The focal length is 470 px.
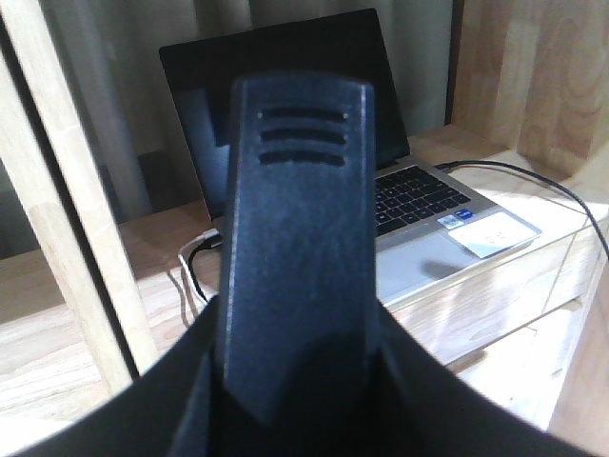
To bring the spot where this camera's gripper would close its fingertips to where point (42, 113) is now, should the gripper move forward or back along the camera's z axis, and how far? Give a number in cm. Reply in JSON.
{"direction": "forward", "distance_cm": 13.0}

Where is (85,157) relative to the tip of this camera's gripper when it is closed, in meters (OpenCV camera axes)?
(-0.118, -0.060, 0.151)

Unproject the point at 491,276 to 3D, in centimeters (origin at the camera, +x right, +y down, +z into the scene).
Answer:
(22.3, 7.4, 52.4)

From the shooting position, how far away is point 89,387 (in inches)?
15.97

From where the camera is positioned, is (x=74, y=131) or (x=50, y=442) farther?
(x=74, y=131)

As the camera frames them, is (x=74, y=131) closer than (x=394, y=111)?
Yes

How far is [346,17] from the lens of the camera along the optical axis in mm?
647

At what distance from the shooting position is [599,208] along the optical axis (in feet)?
1.88

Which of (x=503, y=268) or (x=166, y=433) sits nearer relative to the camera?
(x=166, y=433)

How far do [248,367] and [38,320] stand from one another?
47.1cm

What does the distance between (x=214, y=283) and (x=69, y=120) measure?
28.2 centimetres

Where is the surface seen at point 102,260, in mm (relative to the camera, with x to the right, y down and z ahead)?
(-122, 33, 307)

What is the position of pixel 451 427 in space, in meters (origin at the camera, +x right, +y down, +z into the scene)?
(0.024, 0.033, 0.071)

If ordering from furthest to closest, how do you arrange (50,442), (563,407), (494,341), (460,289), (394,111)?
(563,407), (394,111), (494,341), (460,289), (50,442)

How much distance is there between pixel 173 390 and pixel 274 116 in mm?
53

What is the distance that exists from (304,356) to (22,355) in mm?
447

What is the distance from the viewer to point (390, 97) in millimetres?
674

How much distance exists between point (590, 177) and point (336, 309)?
0.64 meters

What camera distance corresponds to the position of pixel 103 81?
60.9cm

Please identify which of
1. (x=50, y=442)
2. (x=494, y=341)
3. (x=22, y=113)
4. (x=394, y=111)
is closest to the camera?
(x=50, y=442)

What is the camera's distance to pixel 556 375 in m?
0.74

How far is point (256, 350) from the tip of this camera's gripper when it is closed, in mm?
32

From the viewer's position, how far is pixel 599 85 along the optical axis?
1.834 ft

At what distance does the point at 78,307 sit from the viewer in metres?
0.31

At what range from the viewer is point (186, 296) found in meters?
0.49

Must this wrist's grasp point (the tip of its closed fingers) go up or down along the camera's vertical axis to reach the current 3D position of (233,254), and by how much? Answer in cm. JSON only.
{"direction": "up", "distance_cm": 2.1}

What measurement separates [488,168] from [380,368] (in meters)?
0.64
